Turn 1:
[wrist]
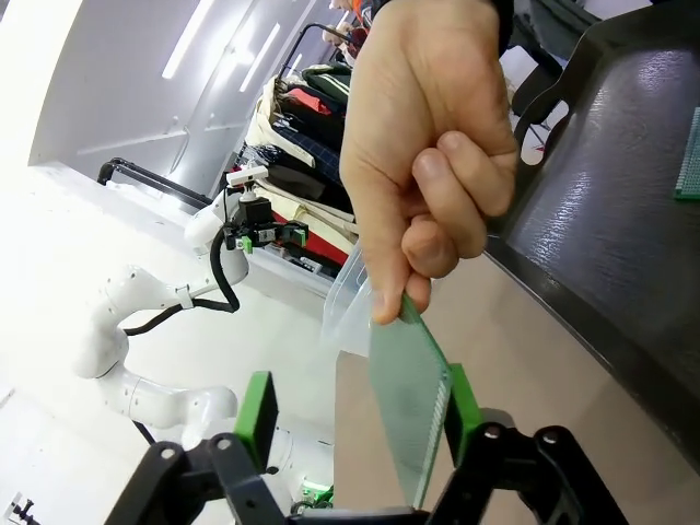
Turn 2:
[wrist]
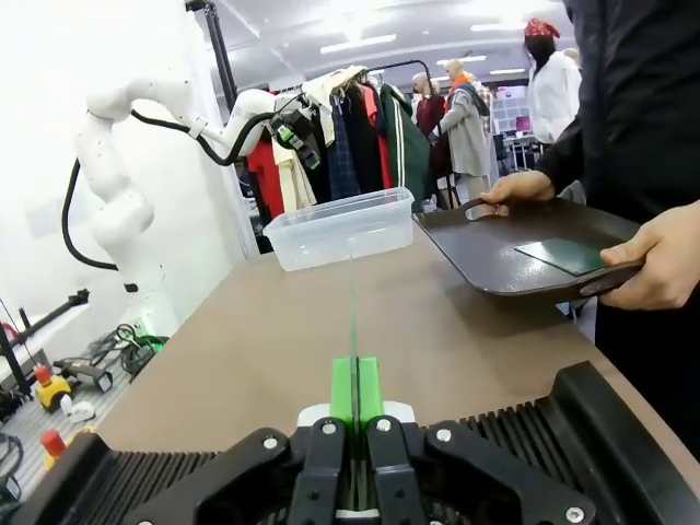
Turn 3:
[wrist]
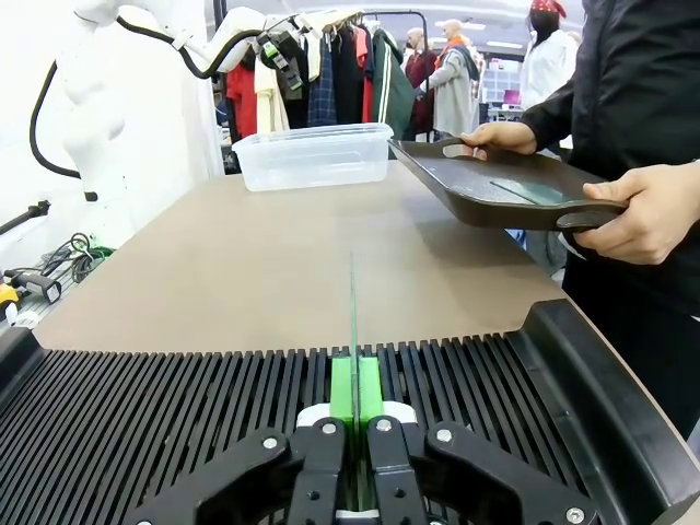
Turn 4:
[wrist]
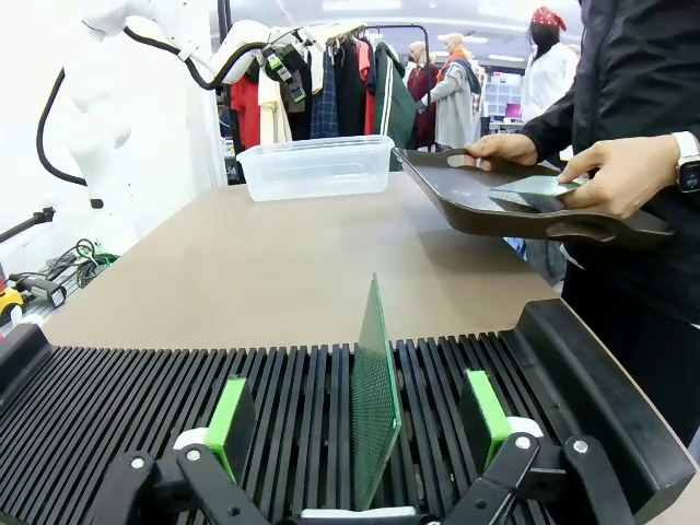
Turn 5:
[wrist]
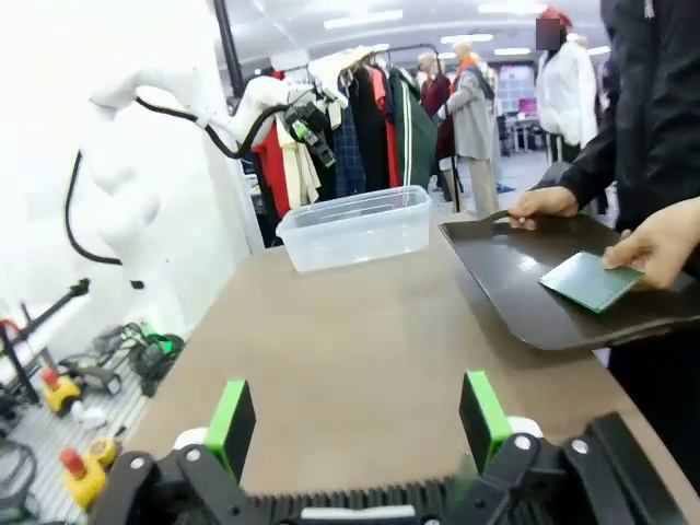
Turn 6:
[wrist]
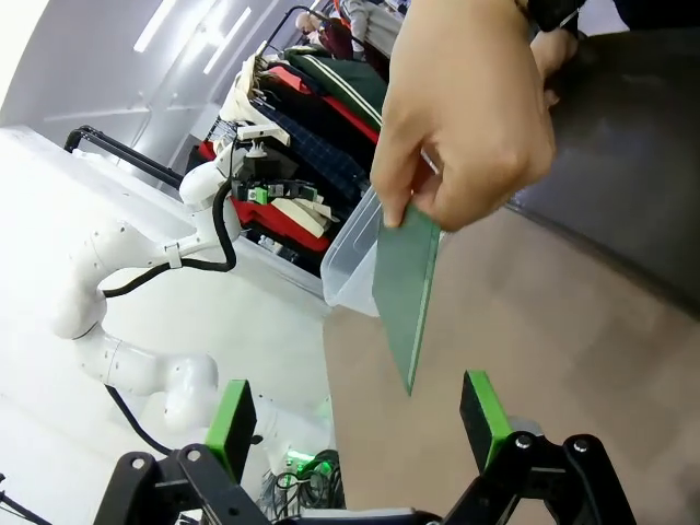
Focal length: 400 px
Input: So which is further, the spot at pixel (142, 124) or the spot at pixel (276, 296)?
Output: The spot at pixel (142, 124).
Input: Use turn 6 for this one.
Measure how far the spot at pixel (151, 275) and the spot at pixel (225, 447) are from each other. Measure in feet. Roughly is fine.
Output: Approximately 3 feet.
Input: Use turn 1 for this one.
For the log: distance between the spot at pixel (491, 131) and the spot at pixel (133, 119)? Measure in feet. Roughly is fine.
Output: It comes to 10 feet.
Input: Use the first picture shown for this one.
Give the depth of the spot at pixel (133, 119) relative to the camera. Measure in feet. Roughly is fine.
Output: That's 8 feet.
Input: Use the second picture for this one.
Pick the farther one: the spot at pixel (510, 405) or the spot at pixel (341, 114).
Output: The spot at pixel (341, 114) is further away.
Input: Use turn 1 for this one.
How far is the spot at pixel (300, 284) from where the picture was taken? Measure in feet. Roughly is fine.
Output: Around 7 feet.
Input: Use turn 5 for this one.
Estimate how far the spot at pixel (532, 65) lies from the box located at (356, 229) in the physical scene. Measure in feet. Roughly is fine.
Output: About 25 feet, straight-line.
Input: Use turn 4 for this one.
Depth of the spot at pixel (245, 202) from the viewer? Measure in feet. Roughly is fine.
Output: The depth is 3 feet.
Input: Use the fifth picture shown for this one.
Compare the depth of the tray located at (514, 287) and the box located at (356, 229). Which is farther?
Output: It would be the box.
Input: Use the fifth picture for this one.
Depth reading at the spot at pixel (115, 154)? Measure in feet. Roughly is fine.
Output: Close to 3 feet.
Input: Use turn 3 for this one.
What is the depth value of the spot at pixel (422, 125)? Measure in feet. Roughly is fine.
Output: I'd estimate 10 feet.
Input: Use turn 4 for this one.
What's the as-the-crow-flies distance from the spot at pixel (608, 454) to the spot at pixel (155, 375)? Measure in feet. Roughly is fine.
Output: Best guess: 1 foot.
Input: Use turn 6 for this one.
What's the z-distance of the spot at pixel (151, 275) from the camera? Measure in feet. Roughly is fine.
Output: 3 feet, roughly.
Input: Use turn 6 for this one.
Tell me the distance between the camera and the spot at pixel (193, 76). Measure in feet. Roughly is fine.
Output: It's about 14 feet away.
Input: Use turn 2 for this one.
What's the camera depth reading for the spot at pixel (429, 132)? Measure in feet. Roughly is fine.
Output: 10 feet.
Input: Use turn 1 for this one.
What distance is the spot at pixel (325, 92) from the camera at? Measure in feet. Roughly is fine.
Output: It's roughly 5 feet from the lens.
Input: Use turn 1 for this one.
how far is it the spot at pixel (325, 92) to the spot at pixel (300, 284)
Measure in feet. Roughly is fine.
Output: Roughly 3 feet.
